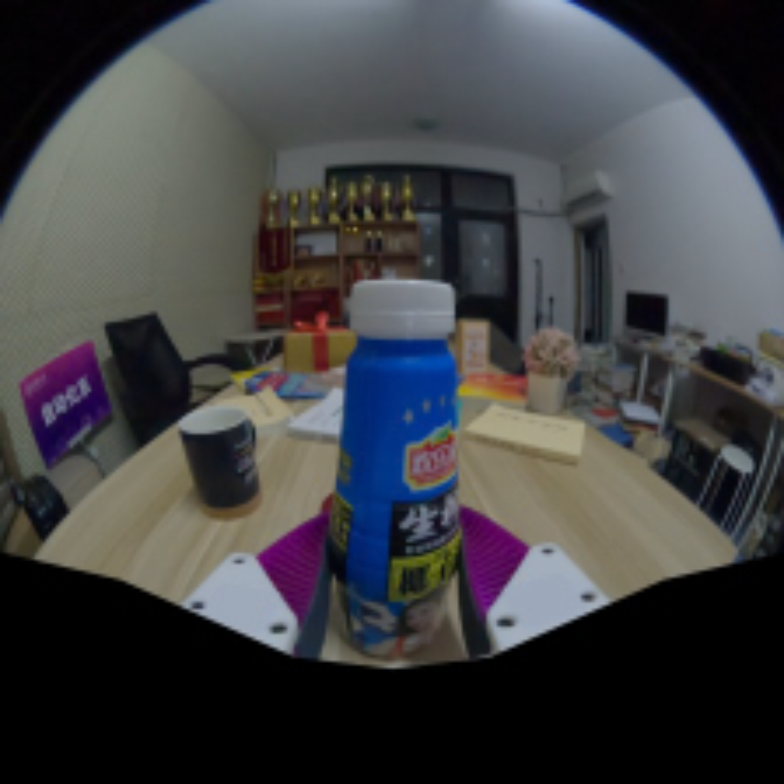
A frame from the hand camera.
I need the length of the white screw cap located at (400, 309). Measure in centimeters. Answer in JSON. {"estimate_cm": 3.2}
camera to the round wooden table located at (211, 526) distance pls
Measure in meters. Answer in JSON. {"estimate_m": 0.248}
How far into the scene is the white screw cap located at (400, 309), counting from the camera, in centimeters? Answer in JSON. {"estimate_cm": 8.9}
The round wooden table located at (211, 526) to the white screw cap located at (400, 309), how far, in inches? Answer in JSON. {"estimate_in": 11.6}
